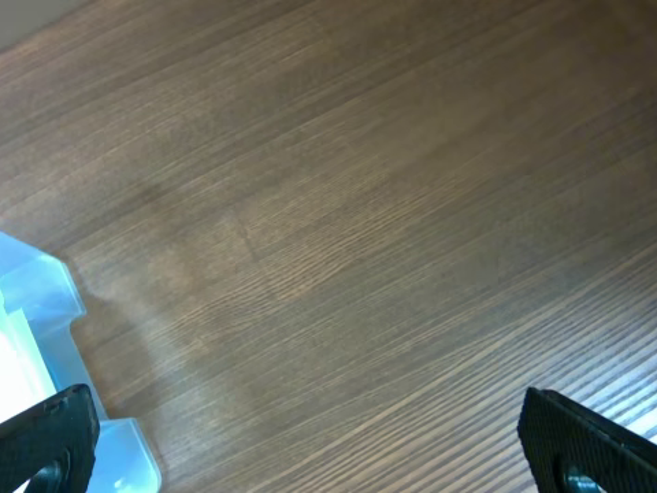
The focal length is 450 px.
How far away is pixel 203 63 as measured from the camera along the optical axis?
0.444 meters

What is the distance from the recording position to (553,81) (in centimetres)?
42.3

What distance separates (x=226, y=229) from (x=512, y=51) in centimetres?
32.4

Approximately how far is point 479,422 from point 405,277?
0.432 feet

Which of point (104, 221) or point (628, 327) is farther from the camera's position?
point (104, 221)

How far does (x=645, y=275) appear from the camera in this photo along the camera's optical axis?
38.1cm

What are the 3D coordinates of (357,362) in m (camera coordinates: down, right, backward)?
(0.098, 0.025, -0.377)

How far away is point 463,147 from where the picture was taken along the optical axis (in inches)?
16.26

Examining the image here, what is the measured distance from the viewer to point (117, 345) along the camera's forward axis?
1.276ft

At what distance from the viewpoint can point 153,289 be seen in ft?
1.306

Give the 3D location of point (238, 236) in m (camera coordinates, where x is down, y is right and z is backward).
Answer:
(-0.009, -0.082, -0.405)

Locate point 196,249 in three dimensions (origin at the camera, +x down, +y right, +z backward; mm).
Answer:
(3, -121, -404)

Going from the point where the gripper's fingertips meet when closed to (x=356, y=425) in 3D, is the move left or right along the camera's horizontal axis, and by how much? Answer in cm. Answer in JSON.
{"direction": "right", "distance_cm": 2.5}

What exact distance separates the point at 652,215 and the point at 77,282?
51.9 centimetres

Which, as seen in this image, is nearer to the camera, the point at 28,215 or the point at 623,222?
the point at 623,222

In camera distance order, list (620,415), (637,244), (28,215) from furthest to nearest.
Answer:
(28,215), (637,244), (620,415)

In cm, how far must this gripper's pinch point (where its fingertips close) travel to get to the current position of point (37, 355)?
26.5

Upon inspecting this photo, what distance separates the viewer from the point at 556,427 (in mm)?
83

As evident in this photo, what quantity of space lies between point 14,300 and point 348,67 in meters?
0.346

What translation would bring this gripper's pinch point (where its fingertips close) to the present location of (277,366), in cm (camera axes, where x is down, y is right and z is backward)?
(6.8, -4.2, -28.4)

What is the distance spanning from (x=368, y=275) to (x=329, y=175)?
100 millimetres

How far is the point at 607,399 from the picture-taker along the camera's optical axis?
36.2cm

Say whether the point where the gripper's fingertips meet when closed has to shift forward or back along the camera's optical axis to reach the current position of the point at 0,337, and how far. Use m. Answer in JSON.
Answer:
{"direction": "forward", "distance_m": 0.173}

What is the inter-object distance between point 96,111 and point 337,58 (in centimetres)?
24.7

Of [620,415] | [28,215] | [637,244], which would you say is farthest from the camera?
[28,215]

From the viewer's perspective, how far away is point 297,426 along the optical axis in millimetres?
369

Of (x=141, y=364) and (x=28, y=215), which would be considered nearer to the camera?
(x=141, y=364)
